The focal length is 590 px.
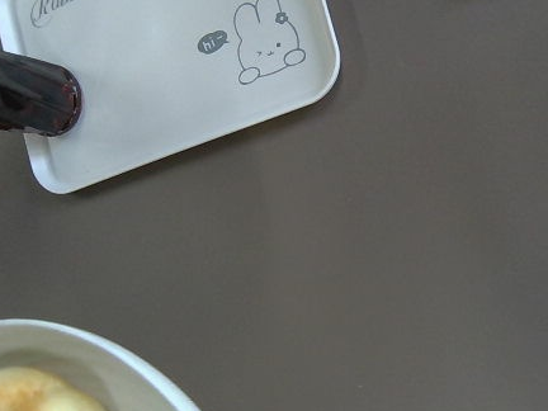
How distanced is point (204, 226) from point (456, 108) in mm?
223

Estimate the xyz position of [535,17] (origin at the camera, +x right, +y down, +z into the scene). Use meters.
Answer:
(0.178, -0.128, 0.388)

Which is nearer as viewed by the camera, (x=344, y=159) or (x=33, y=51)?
(x=344, y=159)

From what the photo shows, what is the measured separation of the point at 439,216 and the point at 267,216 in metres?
0.14

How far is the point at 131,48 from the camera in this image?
1.717 ft

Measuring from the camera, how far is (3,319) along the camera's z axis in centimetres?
58.9

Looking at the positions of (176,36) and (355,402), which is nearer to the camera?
(355,402)

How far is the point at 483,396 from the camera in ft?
1.32

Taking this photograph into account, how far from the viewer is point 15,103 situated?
1.591ft

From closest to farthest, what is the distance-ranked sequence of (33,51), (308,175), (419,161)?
1. (419,161)
2. (308,175)
3. (33,51)

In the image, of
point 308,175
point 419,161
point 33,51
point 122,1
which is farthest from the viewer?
point 33,51

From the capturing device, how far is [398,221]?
1.404 feet

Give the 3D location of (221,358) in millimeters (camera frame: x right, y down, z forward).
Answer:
(-44, 127, 491)

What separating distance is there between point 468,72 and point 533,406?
23.8cm

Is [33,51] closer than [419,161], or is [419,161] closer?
[419,161]

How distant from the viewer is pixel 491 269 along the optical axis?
0.40 m

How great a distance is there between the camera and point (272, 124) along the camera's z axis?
0.47m

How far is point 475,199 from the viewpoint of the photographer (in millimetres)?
405

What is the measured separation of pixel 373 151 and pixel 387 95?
0.04 m

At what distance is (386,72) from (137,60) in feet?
0.72

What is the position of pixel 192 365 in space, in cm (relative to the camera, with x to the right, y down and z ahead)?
(-6.9, 13.6, 50.2)

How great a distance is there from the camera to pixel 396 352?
1.407ft

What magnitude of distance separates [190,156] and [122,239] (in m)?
0.10
